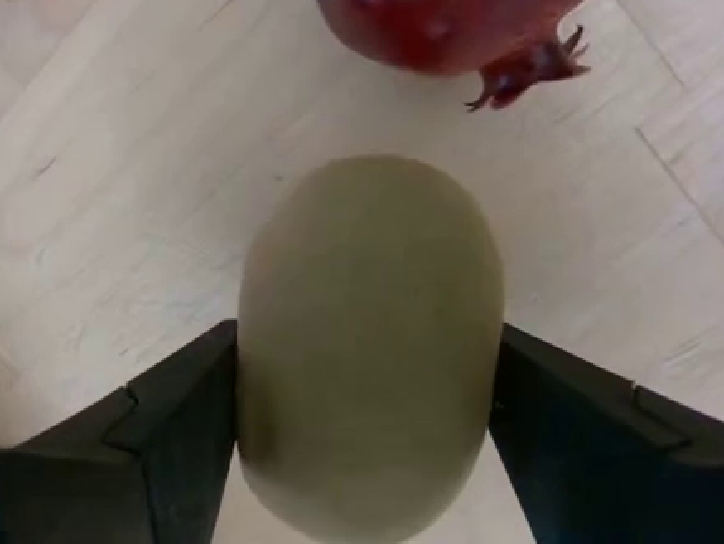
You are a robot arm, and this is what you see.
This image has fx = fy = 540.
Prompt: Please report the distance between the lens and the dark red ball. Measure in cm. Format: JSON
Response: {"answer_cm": 7.1}

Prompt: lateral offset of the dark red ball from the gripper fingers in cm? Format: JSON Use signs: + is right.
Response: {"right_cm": 1.0}

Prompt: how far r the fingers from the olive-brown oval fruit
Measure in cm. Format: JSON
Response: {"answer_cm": 2.8}

